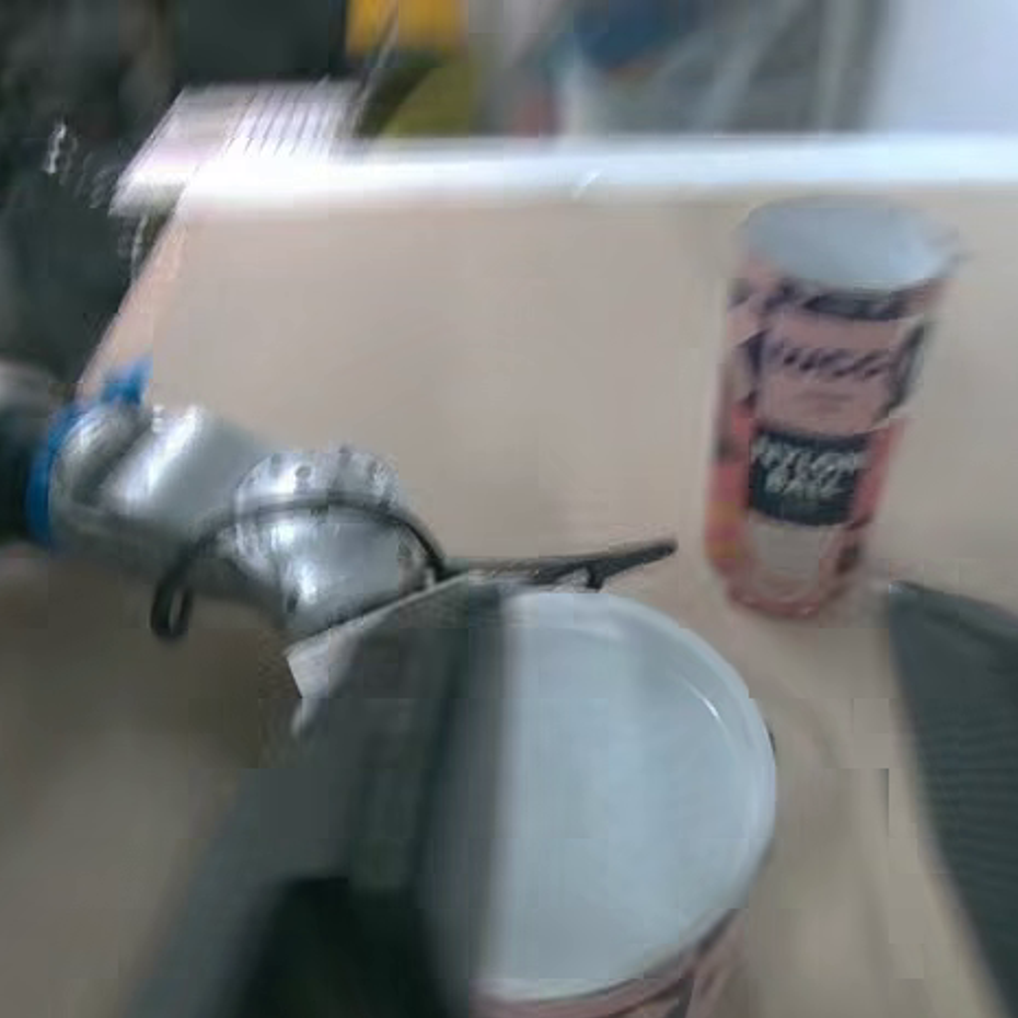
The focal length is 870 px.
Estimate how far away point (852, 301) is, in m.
0.266
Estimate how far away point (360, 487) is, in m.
0.304
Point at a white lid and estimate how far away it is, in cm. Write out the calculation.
Position in the image: (635, 802)
Edge pixels: (622, 982), (647, 609)
Apparent size = sqrt((647 - 622)^2 + (982 - 609)^2) = 374 px
Actual size: about 6.7 cm
Depth = focal length * actual size / apparent size = 870 * 6.7 / 374 = 15.6 cm
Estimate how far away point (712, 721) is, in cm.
15.8
